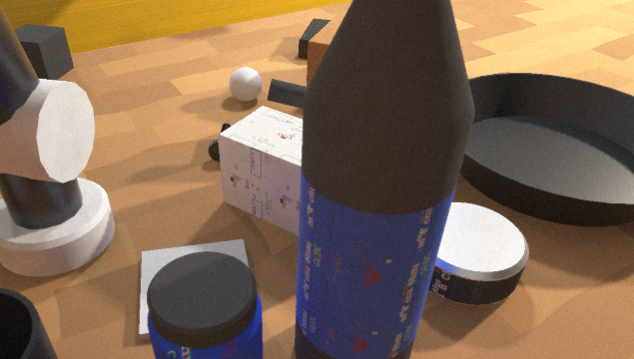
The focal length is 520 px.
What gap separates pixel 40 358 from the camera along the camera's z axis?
223mm

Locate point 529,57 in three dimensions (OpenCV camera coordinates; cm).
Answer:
(30.2, -17.4, 76.7)

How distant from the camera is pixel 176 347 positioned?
0.816 ft

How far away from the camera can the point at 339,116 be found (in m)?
0.211

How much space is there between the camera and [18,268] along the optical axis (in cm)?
37.3

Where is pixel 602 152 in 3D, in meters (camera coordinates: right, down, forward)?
(0.294, -0.028, 0.558)

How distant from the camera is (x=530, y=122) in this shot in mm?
604

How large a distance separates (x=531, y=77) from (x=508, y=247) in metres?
0.299

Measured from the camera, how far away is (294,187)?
16.05 inches

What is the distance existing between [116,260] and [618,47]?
0.777 metres

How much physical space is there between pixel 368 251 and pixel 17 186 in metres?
0.261

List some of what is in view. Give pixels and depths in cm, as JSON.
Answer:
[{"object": "cube", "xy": [46, 50], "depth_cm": 62.4}, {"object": "can", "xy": [478, 256], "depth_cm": 37.6}, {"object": "ball", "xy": [246, 84], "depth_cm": 59.9}]

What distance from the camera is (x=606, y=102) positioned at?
587 millimetres

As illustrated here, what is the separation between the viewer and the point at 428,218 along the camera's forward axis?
0.778 ft
